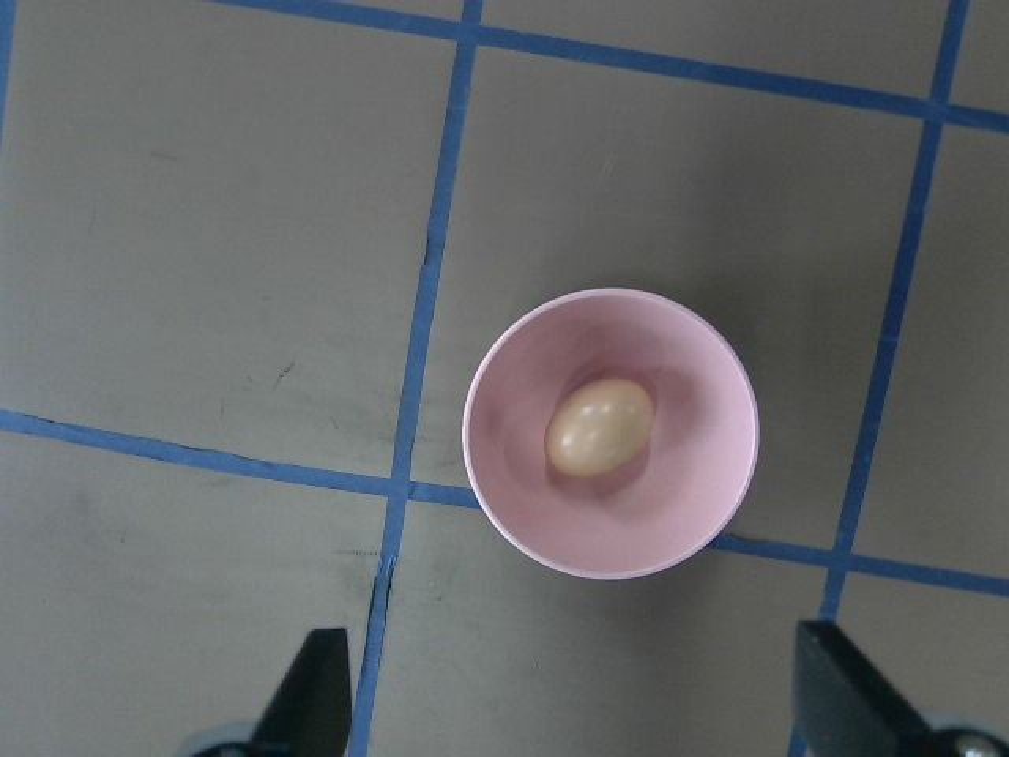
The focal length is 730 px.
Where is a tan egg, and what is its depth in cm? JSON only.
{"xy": [601, 426], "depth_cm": 35.8}
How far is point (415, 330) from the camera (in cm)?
38.3
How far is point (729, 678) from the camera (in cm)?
39.8
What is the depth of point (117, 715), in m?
0.410
